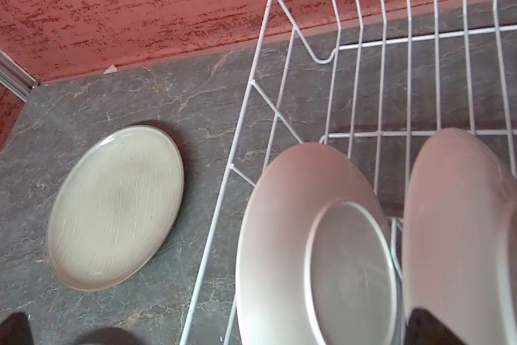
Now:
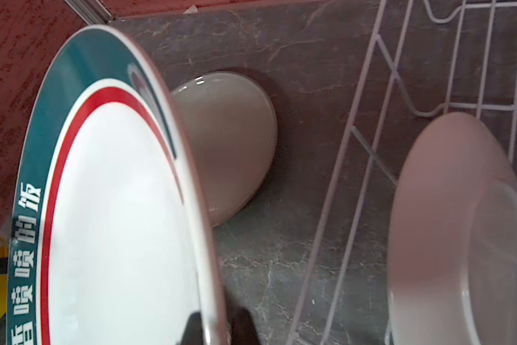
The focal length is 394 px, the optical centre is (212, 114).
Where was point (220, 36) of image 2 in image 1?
[136, 92]
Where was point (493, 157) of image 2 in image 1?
[336, 179]
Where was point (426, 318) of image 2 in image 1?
[270, 332]
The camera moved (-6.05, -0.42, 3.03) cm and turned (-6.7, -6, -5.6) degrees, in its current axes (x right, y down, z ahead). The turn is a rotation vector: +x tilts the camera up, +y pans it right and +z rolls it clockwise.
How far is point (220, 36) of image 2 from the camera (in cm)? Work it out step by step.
Match in image 1: (136, 92)
Lens distortion: small, but non-square pixels can throw off triangulation
Depth ≈ 60.2 cm
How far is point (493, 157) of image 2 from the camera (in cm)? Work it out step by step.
Match in image 1: (336, 179)
Lens distortion: small
Without the rotation = (336, 179) rotated by (6.7, 6, 5.6) degrees = (376, 148)
Parallax in x = 376 - 493 = -117 px
Pixels from centre = 376 - 212 = 164 px
Depth = (focal length * move right - pixels from centre * move ahead) / parallax = (394 * (-6.05) - 164 * 3.03) / (-117) = (-2383.7 - 496.92) / (-117) = -2880.62 / (-117) = 24.6 cm
